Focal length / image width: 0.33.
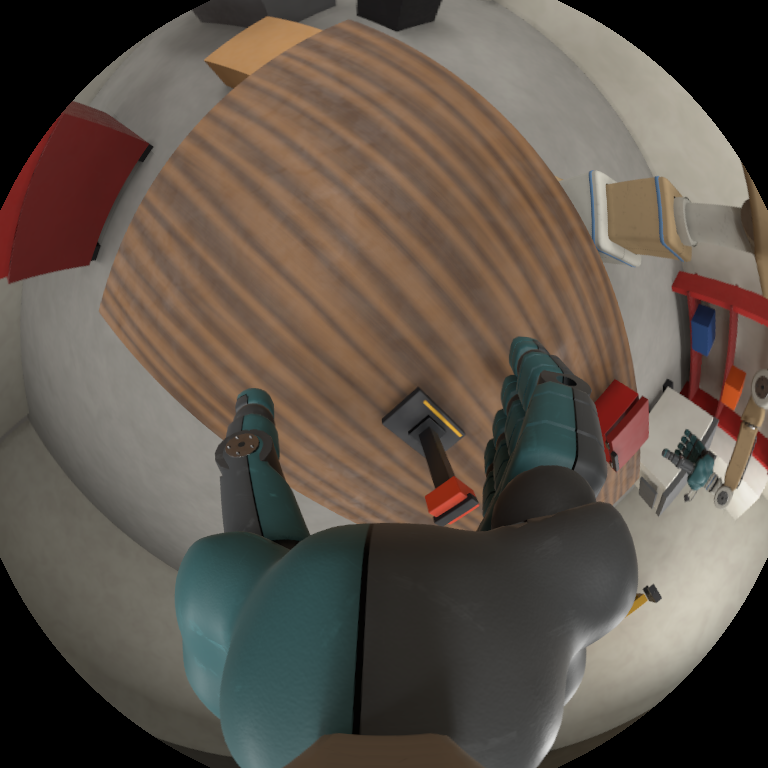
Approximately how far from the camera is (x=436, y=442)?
39.1 cm

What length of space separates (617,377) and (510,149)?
58.8 centimetres

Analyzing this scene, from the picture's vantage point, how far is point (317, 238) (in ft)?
1.055

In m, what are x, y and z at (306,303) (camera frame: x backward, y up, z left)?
(-0.361, 0.123, 0.118)

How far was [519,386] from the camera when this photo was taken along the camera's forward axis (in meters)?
0.120

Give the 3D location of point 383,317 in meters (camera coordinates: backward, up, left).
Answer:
(-0.380, 0.102, 0.001)

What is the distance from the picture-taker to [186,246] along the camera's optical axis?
0.294 meters

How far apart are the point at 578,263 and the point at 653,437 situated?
2.634 meters

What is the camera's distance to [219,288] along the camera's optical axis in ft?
1.096

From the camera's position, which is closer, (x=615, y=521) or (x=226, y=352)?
(x=615, y=521)

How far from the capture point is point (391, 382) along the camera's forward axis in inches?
16.76

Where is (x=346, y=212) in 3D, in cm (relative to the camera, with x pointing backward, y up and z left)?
(-30.9, 25.0, 5.5)

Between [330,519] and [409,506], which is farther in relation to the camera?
[330,519]

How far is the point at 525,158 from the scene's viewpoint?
0.877 ft

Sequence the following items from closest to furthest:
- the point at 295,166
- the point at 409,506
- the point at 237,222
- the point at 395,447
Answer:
the point at 295,166 < the point at 237,222 < the point at 395,447 < the point at 409,506

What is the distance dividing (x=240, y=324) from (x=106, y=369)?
205.2cm

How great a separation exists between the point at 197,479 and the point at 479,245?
2.278 m

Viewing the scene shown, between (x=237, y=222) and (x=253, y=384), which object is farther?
(x=253, y=384)

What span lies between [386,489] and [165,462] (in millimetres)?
2088

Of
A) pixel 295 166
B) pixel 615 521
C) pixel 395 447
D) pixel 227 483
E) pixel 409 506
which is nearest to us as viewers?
pixel 615 521

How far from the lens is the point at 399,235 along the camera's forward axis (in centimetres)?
32.9

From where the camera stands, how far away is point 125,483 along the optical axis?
1604mm

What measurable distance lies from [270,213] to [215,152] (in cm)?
18.5
